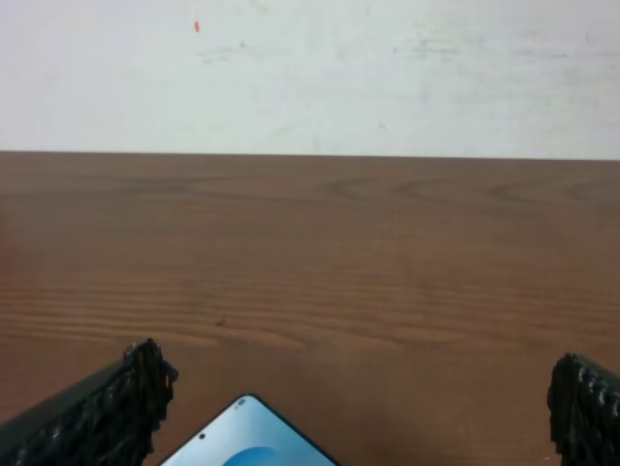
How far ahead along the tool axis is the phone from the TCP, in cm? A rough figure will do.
10 cm
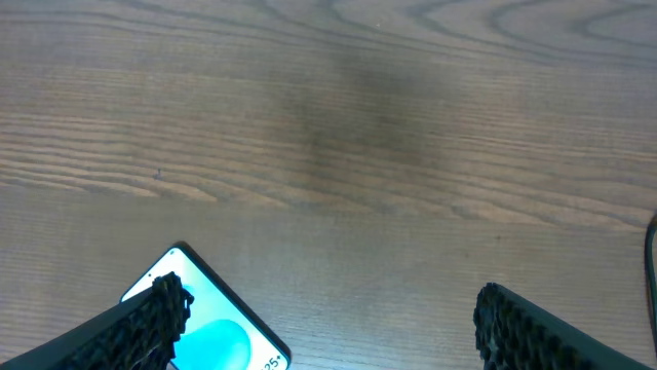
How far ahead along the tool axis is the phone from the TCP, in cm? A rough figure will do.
13 cm
